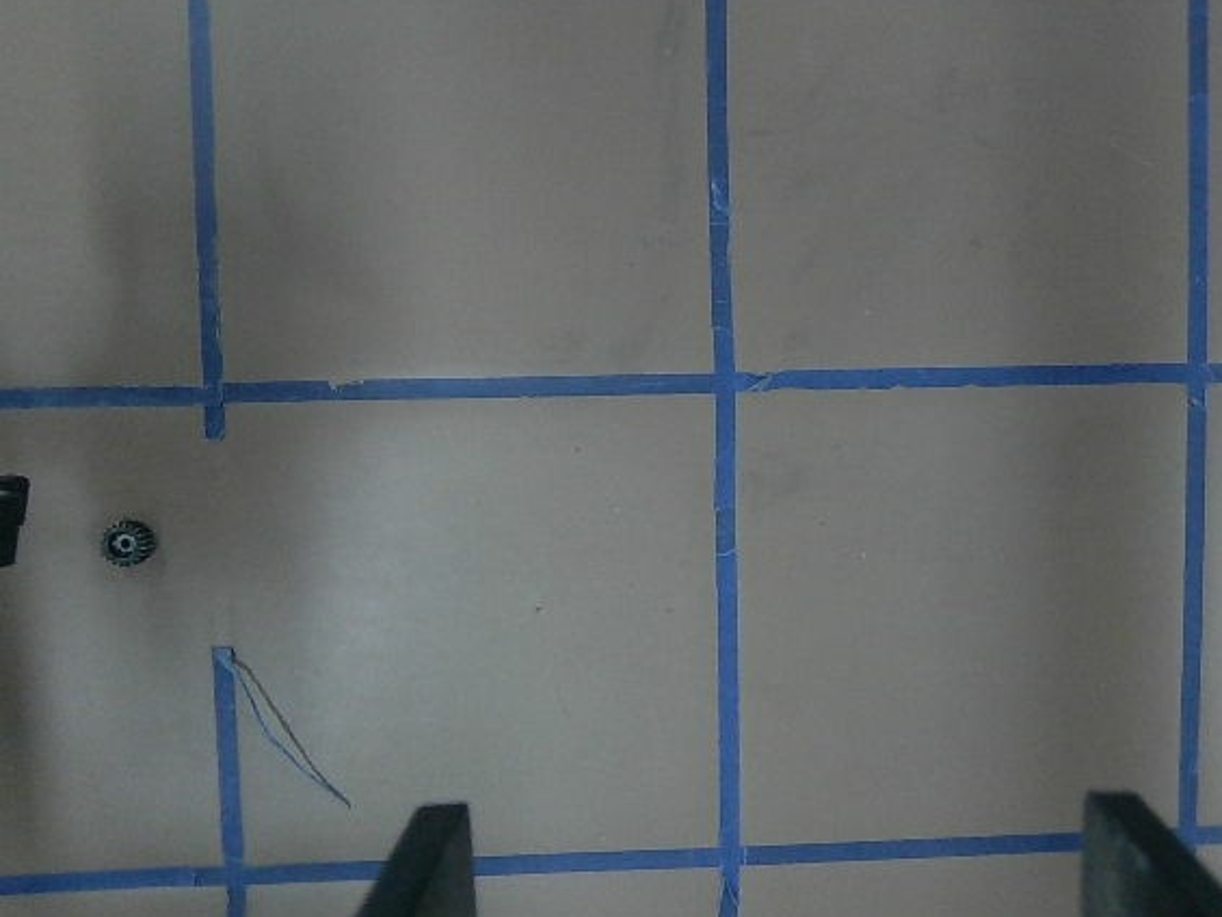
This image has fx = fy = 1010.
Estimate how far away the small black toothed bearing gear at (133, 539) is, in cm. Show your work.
Actual span: about 2.5 cm
Endpoints: (104, 555), (152, 530)
Apparent span = sqrt((152 - 104)^2 + (555 - 530)^2) = 54 px
Distance = focal length * actual span / apparent span = 1010 * 2.5 / 54 = 46.8 cm
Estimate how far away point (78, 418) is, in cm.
48.0
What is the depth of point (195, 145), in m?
0.474
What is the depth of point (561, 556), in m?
0.496
